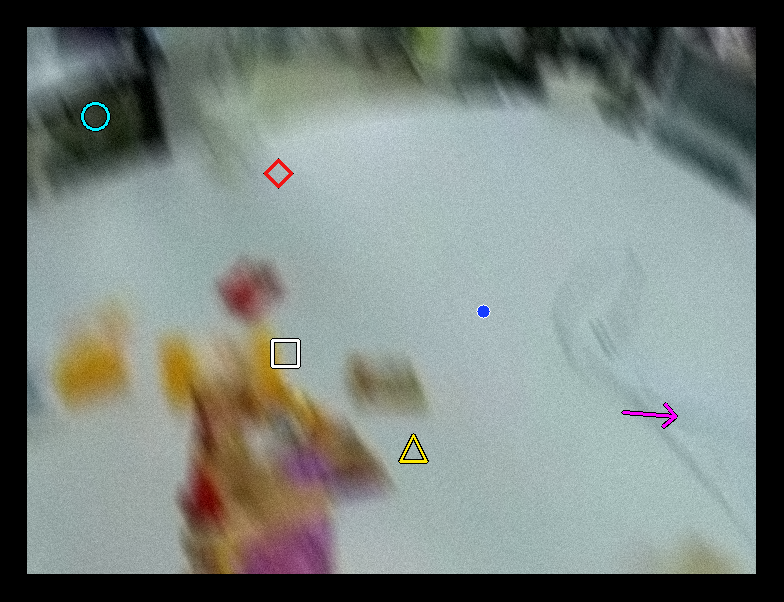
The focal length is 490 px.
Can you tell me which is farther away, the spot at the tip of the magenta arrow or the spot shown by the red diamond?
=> The spot shown by the red diamond, I'd say.
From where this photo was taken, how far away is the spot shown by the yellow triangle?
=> 0.269 m.
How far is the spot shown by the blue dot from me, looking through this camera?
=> 0.367 m or so.
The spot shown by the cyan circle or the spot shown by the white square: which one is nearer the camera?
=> The spot shown by the white square.
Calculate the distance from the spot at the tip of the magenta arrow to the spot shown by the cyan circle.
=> Roughly 3.134 m.
